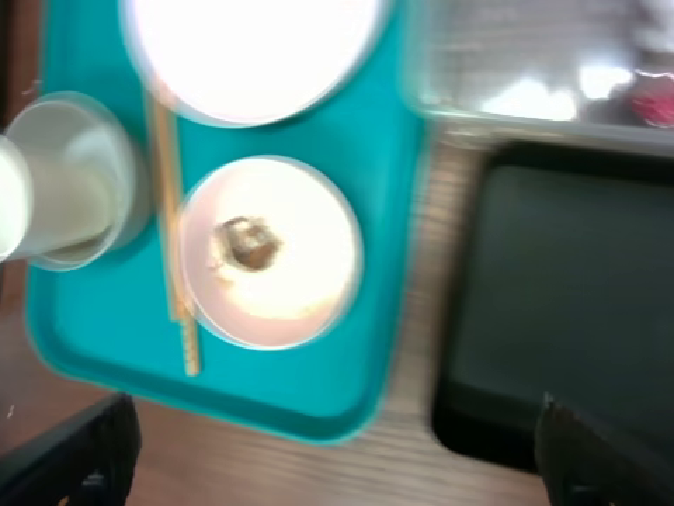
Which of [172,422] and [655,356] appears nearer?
[655,356]

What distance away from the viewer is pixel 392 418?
32.1cm

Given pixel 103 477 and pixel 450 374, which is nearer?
pixel 103 477

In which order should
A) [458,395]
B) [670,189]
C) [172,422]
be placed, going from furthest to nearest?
[172,422], [458,395], [670,189]

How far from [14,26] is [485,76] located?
1.263 ft

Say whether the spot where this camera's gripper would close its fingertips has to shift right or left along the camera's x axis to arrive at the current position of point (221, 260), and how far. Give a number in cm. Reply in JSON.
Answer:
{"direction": "left", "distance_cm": 7.9}

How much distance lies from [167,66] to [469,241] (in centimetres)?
24.5

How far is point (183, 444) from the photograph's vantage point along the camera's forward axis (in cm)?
36.7

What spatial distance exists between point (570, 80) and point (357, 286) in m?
0.184

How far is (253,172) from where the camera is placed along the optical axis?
0.948ft

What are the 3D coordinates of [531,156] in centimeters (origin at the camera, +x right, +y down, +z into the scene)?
(12.1, -6.0, 28.2)

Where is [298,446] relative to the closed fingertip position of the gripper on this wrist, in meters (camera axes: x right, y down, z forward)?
(-0.028, 0.110, 0.246)

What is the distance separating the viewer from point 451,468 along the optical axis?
313mm

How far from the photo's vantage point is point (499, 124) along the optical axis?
253 mm

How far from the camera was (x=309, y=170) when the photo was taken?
271 millimetres

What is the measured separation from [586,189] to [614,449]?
244 mm

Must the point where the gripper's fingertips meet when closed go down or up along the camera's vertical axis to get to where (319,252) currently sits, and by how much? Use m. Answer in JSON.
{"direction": "up", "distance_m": 0.035}

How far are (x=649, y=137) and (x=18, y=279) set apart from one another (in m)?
0.476

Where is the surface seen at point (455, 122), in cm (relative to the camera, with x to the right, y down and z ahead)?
(7.5, -8.2, 28.8)

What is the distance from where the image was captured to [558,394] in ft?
0.951

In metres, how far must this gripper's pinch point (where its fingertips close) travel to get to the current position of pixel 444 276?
0.222

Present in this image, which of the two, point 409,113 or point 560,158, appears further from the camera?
point 409,113

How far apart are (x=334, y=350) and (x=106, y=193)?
0.655 ft

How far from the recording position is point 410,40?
29.6 cm

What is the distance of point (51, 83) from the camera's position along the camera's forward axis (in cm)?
35.9

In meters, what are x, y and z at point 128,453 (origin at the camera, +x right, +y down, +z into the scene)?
(-0.042, 0.040, 0.090)

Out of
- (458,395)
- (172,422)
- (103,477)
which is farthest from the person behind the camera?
(172,422)
